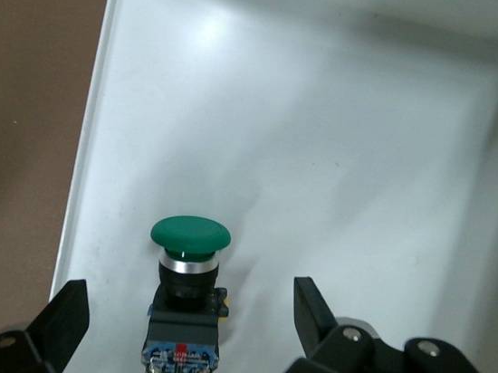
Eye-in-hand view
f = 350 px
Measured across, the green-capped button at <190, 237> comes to 1.5 inches.
